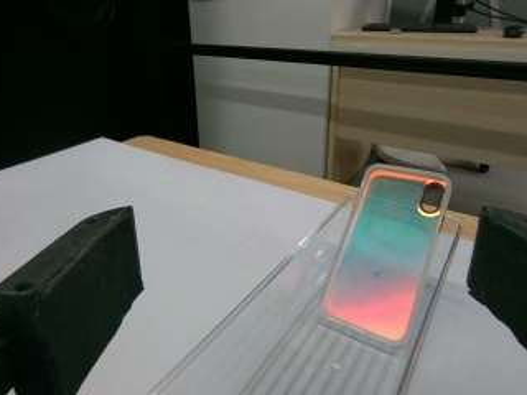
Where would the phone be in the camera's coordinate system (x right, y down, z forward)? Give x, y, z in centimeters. [8.7, 6.7, 29.0]
